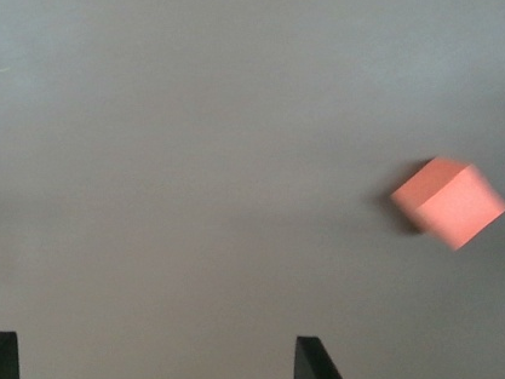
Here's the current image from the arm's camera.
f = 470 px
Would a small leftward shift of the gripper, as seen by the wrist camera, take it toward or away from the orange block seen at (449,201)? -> away from
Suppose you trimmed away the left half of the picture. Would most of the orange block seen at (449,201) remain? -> yes
